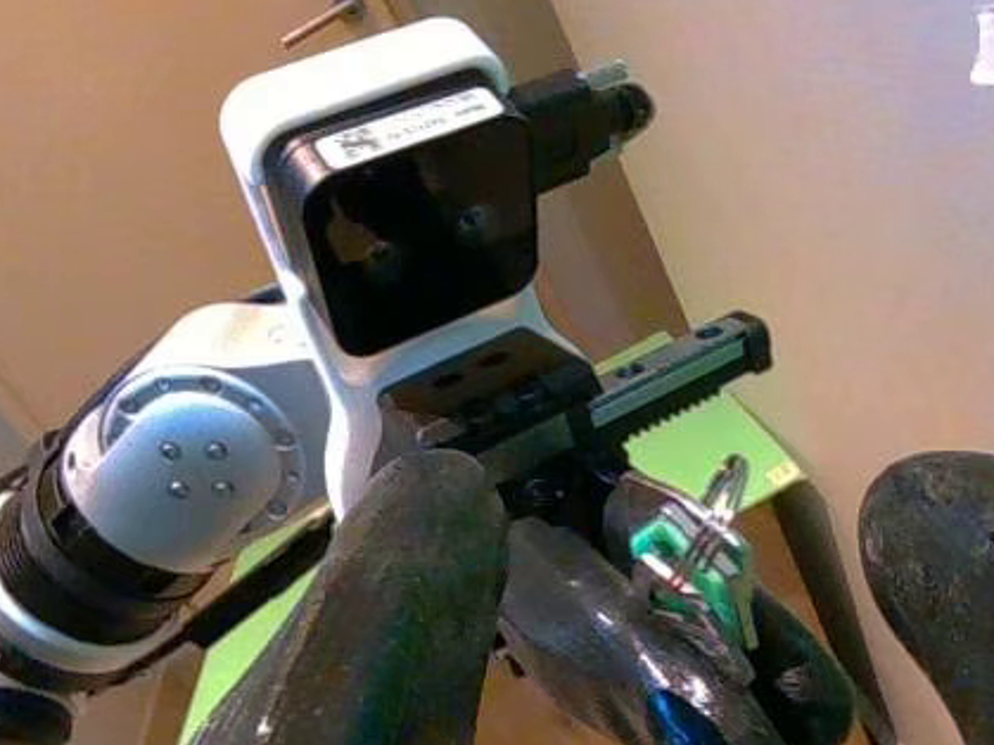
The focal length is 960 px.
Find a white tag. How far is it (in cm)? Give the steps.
Position in the image: (383, 136)
Endpoints: (324, 156), (497, 98)
Apparent size = sqrt((497 - 324)**2 + (156 - 98)**2) = 182 px
Actual size ~ 3.0 cm
Distance from the camera = focal length * actual size / apparent size = 960 * 3.0 / 182 = 15.8 cm
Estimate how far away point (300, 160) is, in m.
0.152
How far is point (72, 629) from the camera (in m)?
0.272
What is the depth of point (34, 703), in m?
0.285
